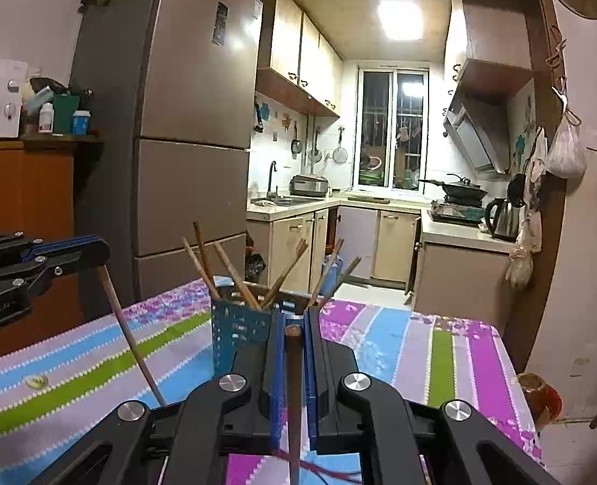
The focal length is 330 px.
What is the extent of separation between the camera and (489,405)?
382 millimetres

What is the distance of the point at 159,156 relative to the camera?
905 millimetres

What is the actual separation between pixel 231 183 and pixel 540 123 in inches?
54.86

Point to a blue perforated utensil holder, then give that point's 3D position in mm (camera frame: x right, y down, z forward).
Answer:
(240, 332), at (-73, 113, 399)

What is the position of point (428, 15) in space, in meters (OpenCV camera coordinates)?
(1.006, -1.719, 1.941)

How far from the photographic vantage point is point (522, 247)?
3.837 feet

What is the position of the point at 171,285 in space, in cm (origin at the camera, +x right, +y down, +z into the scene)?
(-41.5, 14.4, 102.1)

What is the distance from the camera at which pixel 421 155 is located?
330.6 centimetres

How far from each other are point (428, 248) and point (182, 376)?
1.336m

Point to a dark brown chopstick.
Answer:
[293, 408]

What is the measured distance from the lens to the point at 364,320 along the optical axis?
0.699m

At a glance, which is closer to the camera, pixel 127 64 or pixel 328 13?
pixel 127 64

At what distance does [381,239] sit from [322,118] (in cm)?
147.4

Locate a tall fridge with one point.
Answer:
(186,134)

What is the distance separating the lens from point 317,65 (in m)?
2.526

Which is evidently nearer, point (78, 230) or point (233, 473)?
point (233, 473)

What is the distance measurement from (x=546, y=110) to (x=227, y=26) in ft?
4.470

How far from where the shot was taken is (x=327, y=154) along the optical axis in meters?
3.497

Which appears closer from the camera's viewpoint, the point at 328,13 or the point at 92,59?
the point at 92,59

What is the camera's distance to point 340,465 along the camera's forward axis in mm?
299
